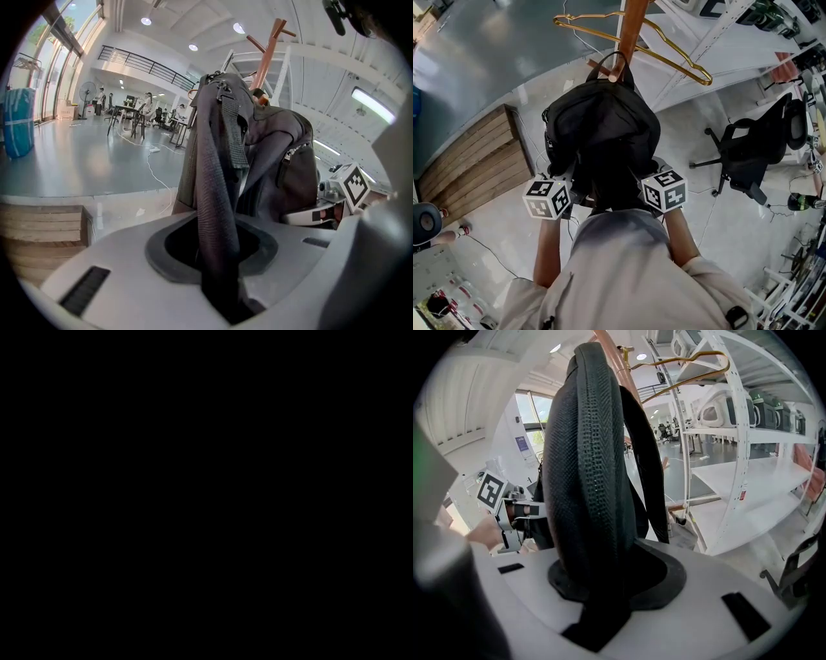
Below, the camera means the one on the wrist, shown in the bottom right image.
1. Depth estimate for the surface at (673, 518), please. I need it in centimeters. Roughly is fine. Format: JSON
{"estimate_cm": 31}
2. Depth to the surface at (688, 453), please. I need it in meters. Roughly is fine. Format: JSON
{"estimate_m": 0.72}
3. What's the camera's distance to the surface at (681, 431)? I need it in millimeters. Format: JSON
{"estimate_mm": 653}
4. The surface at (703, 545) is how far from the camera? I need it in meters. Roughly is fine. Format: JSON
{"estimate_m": 0.65}
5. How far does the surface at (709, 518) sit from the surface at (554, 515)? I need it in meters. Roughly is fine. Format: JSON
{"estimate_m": 1.28}
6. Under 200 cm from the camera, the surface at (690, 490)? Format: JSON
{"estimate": true}
